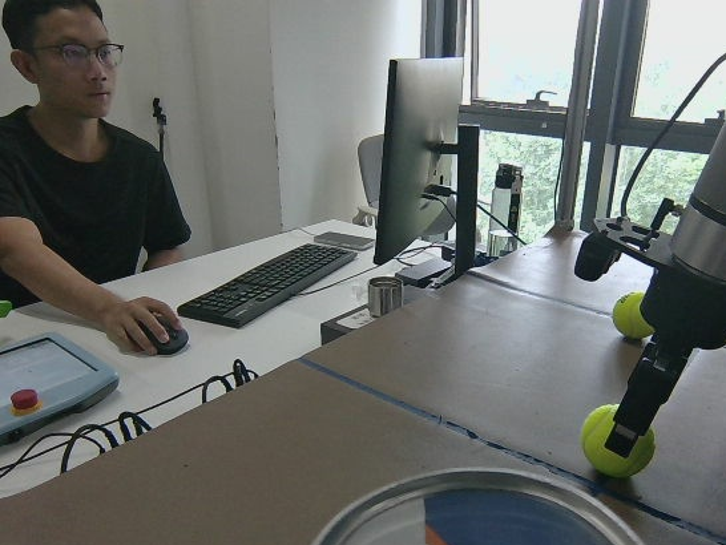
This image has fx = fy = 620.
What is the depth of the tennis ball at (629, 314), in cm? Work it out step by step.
Real span ≈ 6.1 cm
Endpoints: (624, 296), (637, 338)
Span in pixels = √((637 − 624)² + (338 − 296)²) = 44 px
Distance = focal length × real span / span in pixels = 620 × 6.1 / 44 = 86.0 cm
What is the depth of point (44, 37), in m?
1.072
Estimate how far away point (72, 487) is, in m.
0.550
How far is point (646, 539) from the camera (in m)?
0.514
